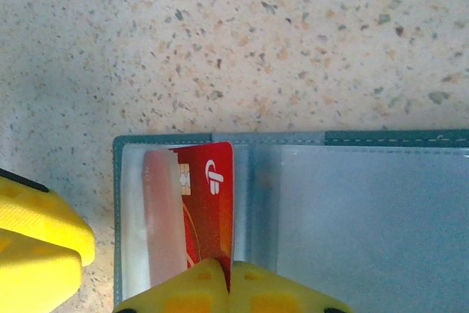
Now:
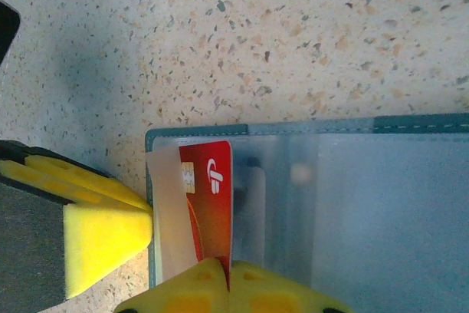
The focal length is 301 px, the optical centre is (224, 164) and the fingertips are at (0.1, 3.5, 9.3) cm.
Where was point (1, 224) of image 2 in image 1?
out of view
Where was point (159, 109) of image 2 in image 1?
[122, 110]
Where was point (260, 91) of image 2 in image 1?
[213, 95]
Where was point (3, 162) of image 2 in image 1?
out of view
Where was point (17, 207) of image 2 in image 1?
out of view
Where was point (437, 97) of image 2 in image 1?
[360, 104]
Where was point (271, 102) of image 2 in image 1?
[222, 106]
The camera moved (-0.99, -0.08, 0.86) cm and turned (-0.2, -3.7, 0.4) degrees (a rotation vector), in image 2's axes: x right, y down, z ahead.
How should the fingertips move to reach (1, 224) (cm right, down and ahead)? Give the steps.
Same point in image 1: out of view, so can't triangulate
Depth ≈ 9.6 cm
Right of the camera = (x − centre x) × depth ÷ focal length = (1 − 224) × 9.6 ÷ 301 = -7.1 cm
Down from the camera = (y − centre y) × depth ÷ focal length = (224 − 164) × 9.6 ÷ 301 = 1.9 cm
From the fingertips = (right, down, depth) − fingertips = (-7.1, 1.9, 9.6) − (0.1, 3.5, 9.3) = (-7.2, -1.6, 0.3) cm
Between the fingers? no
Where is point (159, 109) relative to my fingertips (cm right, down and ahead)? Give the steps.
Same point in image 1: (122, 110)
Lens distortion: small
With the camera's turn undone = (122, 110) rotated by (0.2, 3.7, -0.4) degrees = (143, 111)
Disparity in x = 143 − 159 = -16 px
Pixels from centre = 143 − 224 = -81 px
Depth = (focal length × move right − pixels from centre × move ahead) ÷ disparity = (301 × (-0.99) − (-81) × 0.86) ÷ (-16) = (-297.99 − (-69.66)) ÷ (-16) = -228.33 ÷ (-16) = 14.3 cm
Right of the camera = (x − centre x) × depth ÷ focal length = (159 − 224) × 14.3 ÷ 301 = -3.1 cm
Down from the camera = (y − centre y) × depth ÷ focal length = (109 − 164) × 14.3 ÷ 301 = -2.6 cm
From the fingertips = (right, down, depth) − fingertips = (-3.1, -2.6, 14.3) − (0.1, 3.5, 9.3) = (-3.2, -6.1, 5.0) cm
Between the fingers? no
